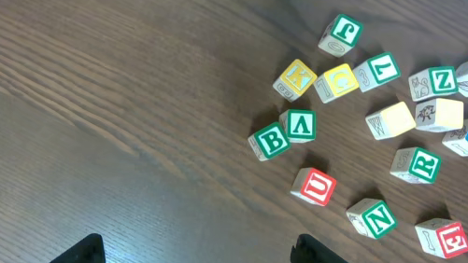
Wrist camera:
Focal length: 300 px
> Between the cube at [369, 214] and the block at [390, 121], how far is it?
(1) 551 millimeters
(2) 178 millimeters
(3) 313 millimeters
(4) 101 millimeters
(4)
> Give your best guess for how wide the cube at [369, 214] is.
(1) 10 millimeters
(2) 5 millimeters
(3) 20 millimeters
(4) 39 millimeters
(4)
